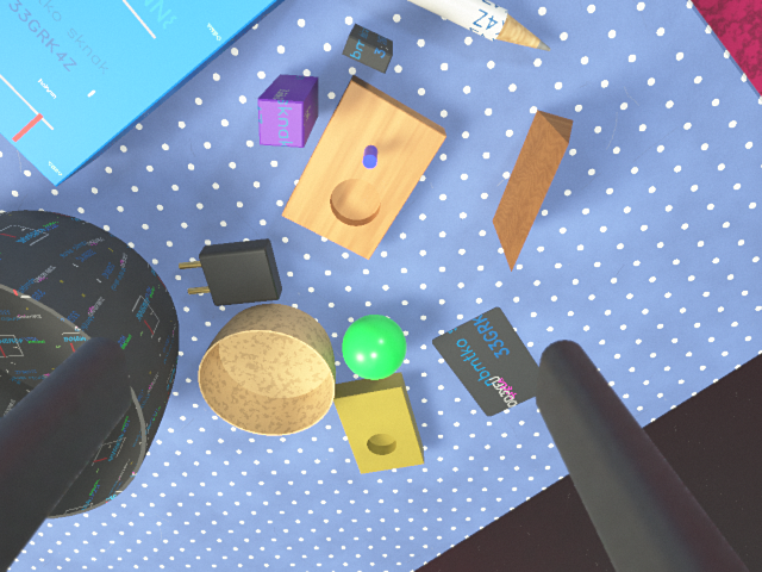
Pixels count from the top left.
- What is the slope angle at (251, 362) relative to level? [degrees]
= 0
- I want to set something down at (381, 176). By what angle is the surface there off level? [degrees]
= 0
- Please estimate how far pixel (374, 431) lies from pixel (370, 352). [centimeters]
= 9.5
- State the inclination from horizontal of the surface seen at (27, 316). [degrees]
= 0
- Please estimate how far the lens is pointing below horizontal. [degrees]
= 60
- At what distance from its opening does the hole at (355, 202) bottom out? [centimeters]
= 0.9
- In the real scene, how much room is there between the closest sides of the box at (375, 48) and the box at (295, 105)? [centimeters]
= 2.5
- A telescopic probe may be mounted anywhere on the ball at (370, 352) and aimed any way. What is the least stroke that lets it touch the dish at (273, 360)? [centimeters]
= 0.8
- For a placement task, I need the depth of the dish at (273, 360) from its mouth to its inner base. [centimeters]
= 3.3
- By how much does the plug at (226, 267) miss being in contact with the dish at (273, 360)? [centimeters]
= 0.7
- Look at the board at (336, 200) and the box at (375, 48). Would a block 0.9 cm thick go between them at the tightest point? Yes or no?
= yes
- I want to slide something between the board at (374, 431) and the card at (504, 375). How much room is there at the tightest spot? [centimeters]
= 3.2
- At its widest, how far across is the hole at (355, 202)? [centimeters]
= 3.0
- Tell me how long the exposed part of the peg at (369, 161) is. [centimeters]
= 1.7
